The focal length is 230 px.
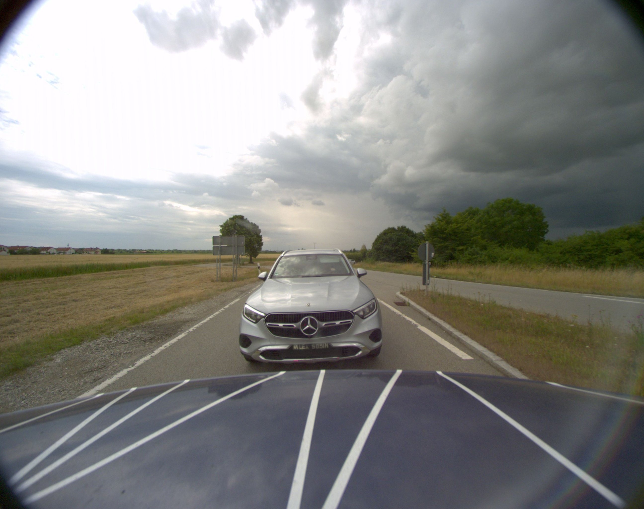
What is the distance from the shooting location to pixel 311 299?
10.3 ft

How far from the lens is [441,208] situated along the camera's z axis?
24362mm

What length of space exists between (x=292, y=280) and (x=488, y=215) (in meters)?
30.0

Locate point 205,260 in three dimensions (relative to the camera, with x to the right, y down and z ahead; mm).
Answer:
(-24375, 666, 46896)

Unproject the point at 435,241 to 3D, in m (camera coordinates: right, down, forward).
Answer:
(12.47, -1.72, 25.15)

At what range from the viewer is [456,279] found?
45.9 feet

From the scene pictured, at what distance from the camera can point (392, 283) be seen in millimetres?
12483

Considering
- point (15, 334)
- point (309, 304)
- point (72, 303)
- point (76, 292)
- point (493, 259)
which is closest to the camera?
point (309, 304)

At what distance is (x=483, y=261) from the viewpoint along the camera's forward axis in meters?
20.8

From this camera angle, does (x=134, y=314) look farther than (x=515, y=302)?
No

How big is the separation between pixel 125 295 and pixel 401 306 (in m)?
12.0

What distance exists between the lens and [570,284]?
38.0 feet

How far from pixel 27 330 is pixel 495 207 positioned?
34.5 meters

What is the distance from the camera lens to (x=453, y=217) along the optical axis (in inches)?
943

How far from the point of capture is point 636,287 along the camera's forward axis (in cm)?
968

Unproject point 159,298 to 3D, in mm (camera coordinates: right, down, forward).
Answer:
(-6875, 1749, 9490)

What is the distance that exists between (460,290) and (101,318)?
13.1m

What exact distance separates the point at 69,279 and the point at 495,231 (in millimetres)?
38219

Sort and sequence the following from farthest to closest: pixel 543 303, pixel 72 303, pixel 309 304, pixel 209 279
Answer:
pixel 209 279 → pixel 72 303 → pixel 543 303 → pixel 309 304

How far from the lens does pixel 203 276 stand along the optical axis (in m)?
17.6

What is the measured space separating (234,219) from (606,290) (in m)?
40.4

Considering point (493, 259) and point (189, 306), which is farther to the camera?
point (493, 259)

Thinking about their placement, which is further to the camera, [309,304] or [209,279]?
[209,279]
